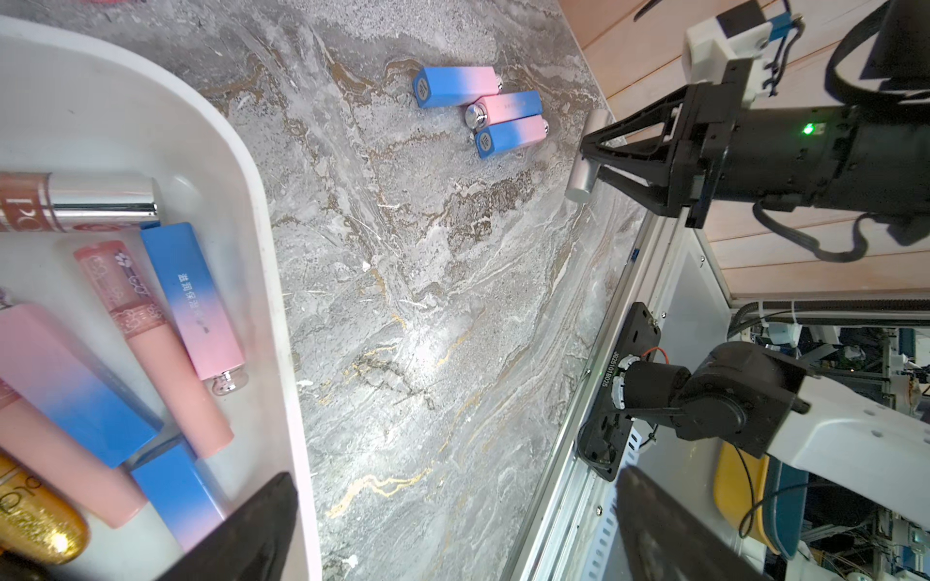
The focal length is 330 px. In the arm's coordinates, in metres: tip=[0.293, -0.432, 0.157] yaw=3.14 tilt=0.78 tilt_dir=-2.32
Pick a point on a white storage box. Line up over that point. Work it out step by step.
White storage box: at (95, 110)
Spot straight below the gripper: (337, 395)
Offset right in the image ≈ -0.103 m
Offset up in the image ≈ 0.120 m
Image right, in the arm's axes = (cos(yaw), sin(yaw)) = (cos(3.14), sin(3.14)) = (-1.000, 0.002)
Image up, in the arm's axes = (-sin(yaw), cos(yaw)) = (-0.002, -1.000)
Move = offset right * image right + offset up * image up = -0.103 * (-1.000, 0.002) + 0.120 * (-0.002, -1.000) = (0.103, -0.120) m
Goal = tip + move = (0.293, -0.432) + (0.103, -0.120) = (0.396, -0.552) m
Length of the move = sqrt(0.103^2 + (-0.120)^2) = 0.158 m
Lined up already (within 0.02 m)? 0.158 >= 0.02, so no
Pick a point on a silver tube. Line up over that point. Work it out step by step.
Silver tube: at (582, 176)
Spot straight below the gripper: (337, 395)
Offset right in the image ≈ 0.200 m
Offset up in the image ≈ 0.166 m
Image right, in the arm's axes = (cos(yaw), sin(yaw)) = (cos(3.14), sin(3.14)) = (-1.000, 0.002)
Image up, in the arm's axes = (-sin(yaw), cos(yaw)) = (-0.002, -1.000)
Move = offset right * image right + offset up * image up = 0.200 * (-1.000, 0.002) + 0.166 * (-0.002, -1.000) = (-0.200, -0.166) m
Goal = tip + move = (0.293, -0.432) + (-0.200, -0.166) = (0.093, -0.598) m
Length of the move = sqrt((-0.200)^2 + (-0.166)^2) = 0.260 m
Lined up already (within 0.02 m)? 0.260 >= 0.02, so no
